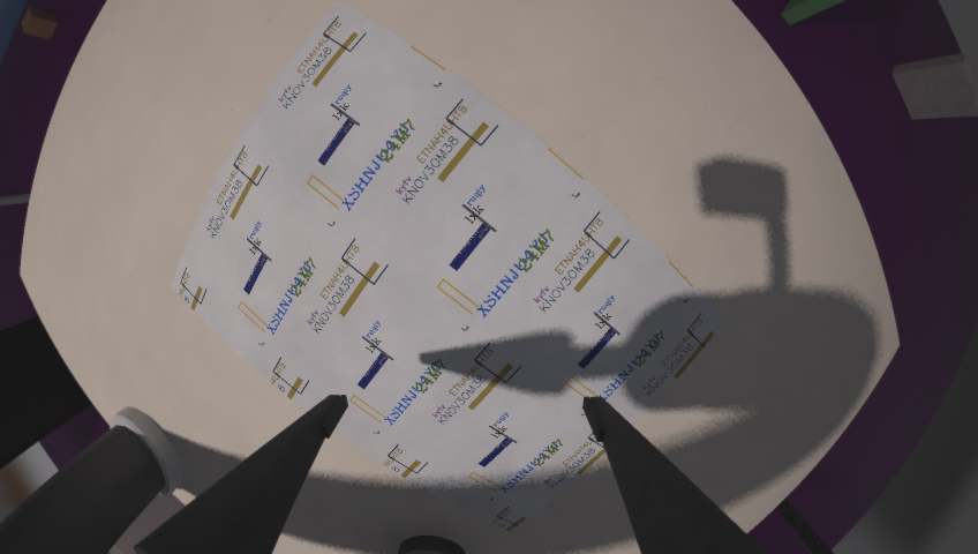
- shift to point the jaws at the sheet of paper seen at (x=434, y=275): 1.7 cm to the left and 4.4 cm up.
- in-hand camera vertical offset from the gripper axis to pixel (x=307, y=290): 3.6 cm up.
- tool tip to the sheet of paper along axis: 5.1 cm.
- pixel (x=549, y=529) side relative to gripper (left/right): Right.
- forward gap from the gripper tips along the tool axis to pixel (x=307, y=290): 5.0 cm.
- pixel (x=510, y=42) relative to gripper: 2.2 cm to the right, 16.6 cm up and 5.4 cm forward.
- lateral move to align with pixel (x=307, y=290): 8.9 cm to the left.
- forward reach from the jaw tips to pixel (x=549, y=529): 4.7 cm.
